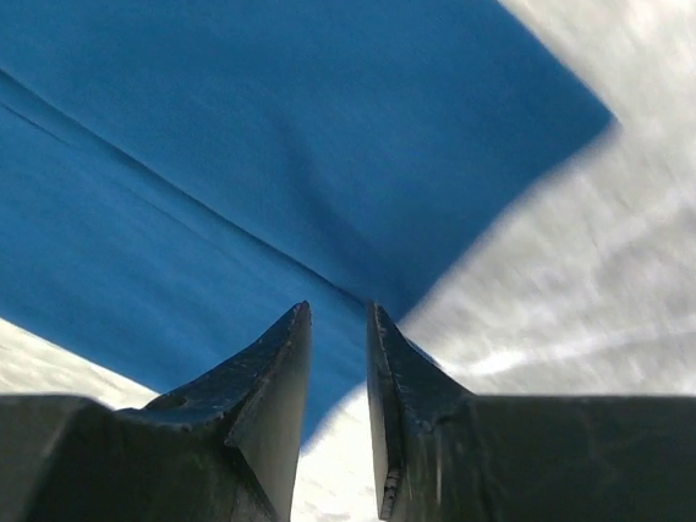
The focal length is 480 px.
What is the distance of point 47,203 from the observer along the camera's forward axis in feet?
0.595

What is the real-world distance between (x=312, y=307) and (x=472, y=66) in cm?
11.1

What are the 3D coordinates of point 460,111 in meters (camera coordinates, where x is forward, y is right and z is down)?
(0.160, 0.038, -0.050)

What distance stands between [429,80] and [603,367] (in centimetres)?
15.7

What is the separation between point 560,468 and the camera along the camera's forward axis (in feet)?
0.100

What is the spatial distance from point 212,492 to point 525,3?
0.153 meters

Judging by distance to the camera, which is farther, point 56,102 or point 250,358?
point 56,102

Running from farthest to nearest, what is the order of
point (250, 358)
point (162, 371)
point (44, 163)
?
1. point (162, 371)
2. point (44, 163)
3. point (250, 358)

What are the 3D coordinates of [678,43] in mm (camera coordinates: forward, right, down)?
(148, 104, -69)

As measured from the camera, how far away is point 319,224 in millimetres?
183

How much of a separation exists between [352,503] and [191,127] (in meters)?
0.228

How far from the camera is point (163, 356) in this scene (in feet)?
0.716

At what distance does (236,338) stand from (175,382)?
0.137ft

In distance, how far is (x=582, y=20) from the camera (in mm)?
145

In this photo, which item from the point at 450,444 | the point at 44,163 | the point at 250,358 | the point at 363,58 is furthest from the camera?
the point at 44,163

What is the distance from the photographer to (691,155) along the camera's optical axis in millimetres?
167

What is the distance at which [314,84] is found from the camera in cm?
15.6

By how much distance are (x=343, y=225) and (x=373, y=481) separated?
163mm

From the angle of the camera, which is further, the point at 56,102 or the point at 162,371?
the point at 162,371

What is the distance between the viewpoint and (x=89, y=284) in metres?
0.199

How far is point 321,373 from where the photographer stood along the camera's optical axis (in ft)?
0.731

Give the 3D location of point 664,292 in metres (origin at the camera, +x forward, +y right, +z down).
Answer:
(0.198, 0.133, 0.013)

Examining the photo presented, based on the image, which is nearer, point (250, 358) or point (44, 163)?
point (250, 358)
